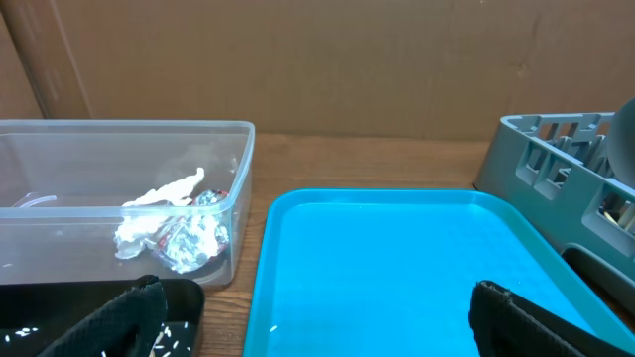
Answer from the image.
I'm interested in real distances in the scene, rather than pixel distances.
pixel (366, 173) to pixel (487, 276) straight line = 9.1 inches
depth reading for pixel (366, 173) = 19.7 inches
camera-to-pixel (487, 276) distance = 12.5 inches
